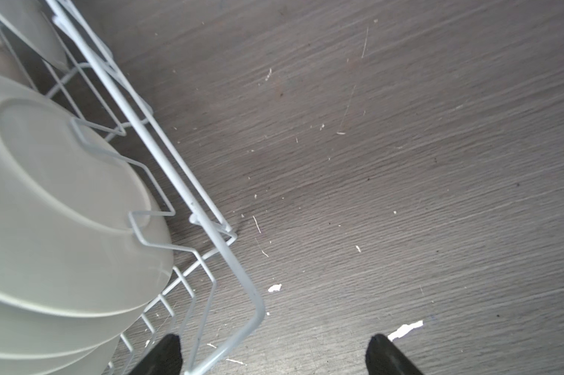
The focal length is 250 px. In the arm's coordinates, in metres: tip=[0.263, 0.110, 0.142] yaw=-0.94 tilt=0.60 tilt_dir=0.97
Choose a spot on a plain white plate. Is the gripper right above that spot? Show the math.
Plain white plate: at (6, 151)
Where the gripper would land: (312, 278)
Gap right in the image: about -0.137 m
Gap up in the image: about 0.075 m
Image right, in the arm's axes = (cos(yaw), sin(yaw)) = (cos(-0.94), sin(-0.94)) = (0.590, -0.808)
Image up, in the arm's axes = (-sin(yaw), cos(yaw)) = (0.808, 0.590)
Move = gap right * image right + gap up * image up = -0.137 * (0.590, -0.808) + 0.075 * (0.808, 0.590) = (-0.020, 0.155) m
New position = tip + move = (0.263, 0.110) + (-0.020, 0.155) = (0.243, 0.265) m
Distance to move = sqrt((-0.020)^2 + 0.155^2) = 0.156 m
Lined up (within 0.02 m)? 0.156 >= 0.02, so no
